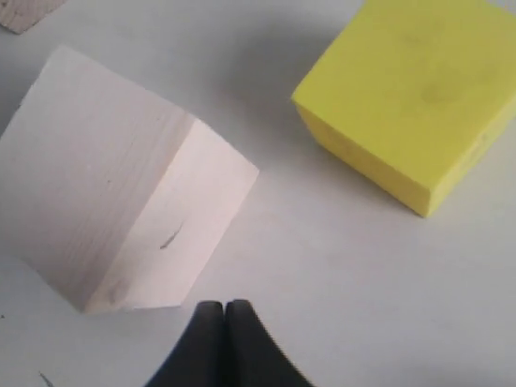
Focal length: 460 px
Starting a slow upward pan at the bottom of the picture, which would a viewer see before the other: the large pale wooden cube at pixel x=112, y=189 or the yellow cube at pixel x=412, y=93?
=> the large pale wooden cube
If a cursor that belongs on the large pale wooden cube at pixel x=112, y=189 sat on the yellow cube at pixel x=412, y=93 instead, which way would it be off, right or left?
=> right
Moving the center of a region of interest from the large pale wooden cube at pixel x=112, y=189 over to the yellow cube at pixel x=412, y=93, is the horizontal move to the left or right?
=> right
In pixel coordinates with the origin at the top-left and y increasing downward, which has the larger y value: the yellow cube at pixel x=412, y=93 or the large pale wooden cube at pixel x=112, y=189?
=> the large pale wooden cube
